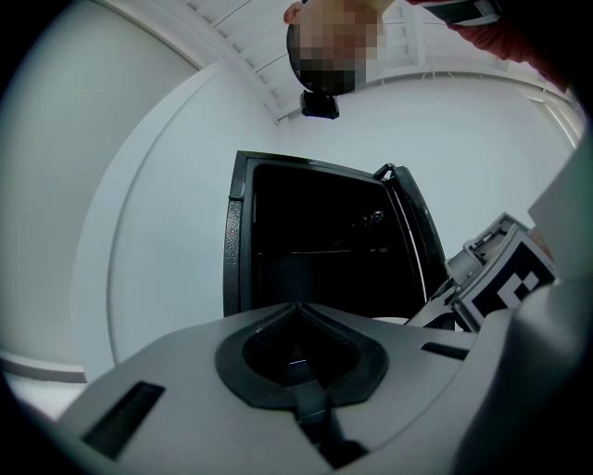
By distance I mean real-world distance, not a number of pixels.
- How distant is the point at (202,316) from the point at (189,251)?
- It comes to 23.9 cm.
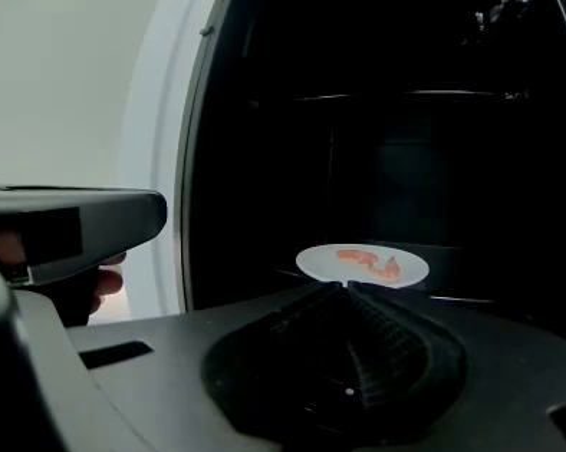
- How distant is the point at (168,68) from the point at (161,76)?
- It comes to 3.4 cm.
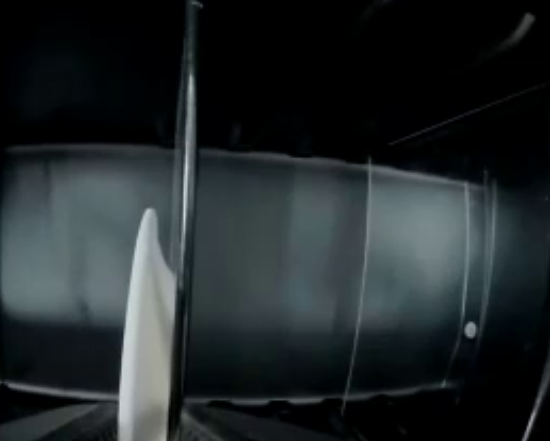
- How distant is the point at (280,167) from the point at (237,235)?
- It comes to 8.9 cm.
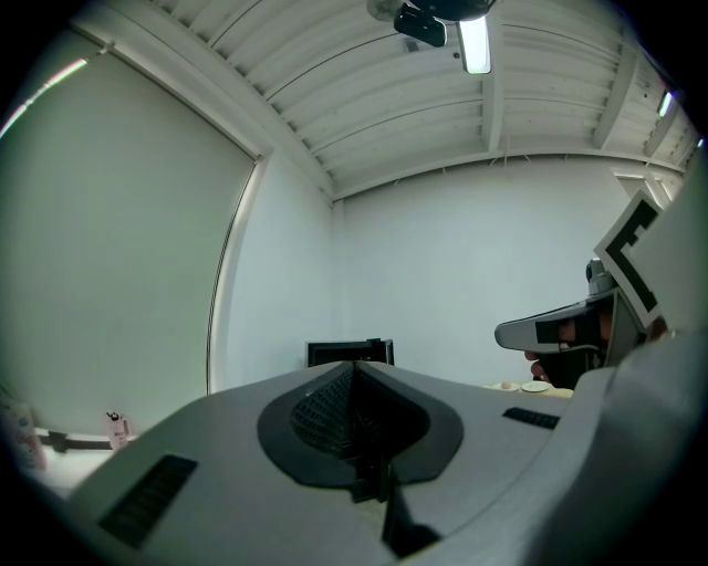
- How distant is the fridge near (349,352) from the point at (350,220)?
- It comes to 164.9 cm.
